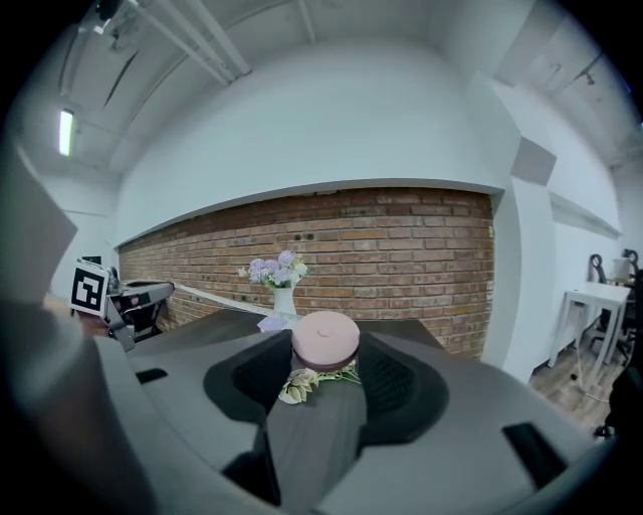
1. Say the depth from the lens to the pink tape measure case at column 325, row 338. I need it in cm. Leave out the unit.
9.6
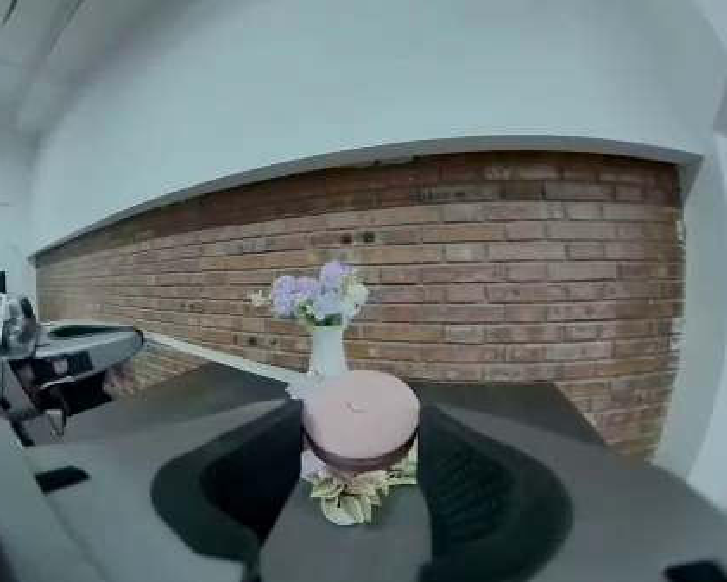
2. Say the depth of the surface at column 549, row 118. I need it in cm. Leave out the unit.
48.6
